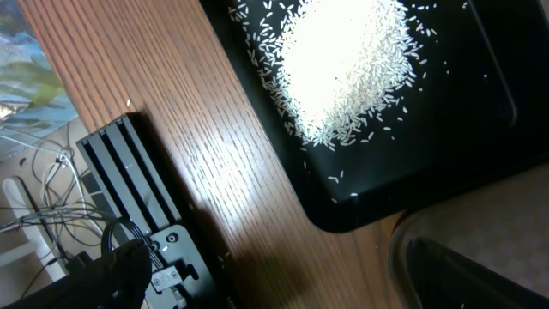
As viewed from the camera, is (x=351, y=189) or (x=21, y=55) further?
(x=21, y=55)

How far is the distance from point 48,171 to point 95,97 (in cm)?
142.2

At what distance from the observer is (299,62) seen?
0.739 feet

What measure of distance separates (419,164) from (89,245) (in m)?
1.588

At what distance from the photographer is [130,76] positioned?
0.823ft

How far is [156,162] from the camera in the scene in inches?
9.65

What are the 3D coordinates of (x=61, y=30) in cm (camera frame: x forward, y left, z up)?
(25.3, 19.8, 11.4)

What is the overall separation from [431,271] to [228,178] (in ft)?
0.635

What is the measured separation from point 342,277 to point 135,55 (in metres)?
0.275

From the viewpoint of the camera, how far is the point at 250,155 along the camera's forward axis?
0.809 ft

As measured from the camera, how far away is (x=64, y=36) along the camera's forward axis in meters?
0.253

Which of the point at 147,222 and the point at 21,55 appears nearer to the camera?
the point at 147,222

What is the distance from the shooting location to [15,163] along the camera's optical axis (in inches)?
53.05

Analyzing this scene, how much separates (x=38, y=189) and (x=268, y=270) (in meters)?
1.594

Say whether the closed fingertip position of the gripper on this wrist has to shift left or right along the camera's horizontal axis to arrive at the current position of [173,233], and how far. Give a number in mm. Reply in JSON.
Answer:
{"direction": "left", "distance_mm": 87}

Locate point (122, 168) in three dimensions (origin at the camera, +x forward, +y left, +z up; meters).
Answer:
(0.245, 0.137, -0.012)

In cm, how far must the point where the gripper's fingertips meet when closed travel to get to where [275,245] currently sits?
17.0

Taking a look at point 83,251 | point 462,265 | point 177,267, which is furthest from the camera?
point 83,251

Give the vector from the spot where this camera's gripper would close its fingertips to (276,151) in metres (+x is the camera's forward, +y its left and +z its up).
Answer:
(0.117, -0.001, 0.037)

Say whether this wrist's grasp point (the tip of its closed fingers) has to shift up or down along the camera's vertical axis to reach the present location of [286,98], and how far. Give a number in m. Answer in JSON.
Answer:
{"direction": "up", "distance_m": 0.081}

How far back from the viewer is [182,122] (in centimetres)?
25.1

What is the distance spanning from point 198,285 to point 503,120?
11.05 inches

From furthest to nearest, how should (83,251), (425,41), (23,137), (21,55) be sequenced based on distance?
1. (83,251)
2. (23,137)
3. (21,55)
4. (425,41)

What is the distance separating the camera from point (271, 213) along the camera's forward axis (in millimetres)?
253

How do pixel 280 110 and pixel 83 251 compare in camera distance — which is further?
pixel 83 251

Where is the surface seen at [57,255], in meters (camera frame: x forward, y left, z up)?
(1.389, 1.104, -0.505)

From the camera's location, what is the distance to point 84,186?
130.6 centimetres
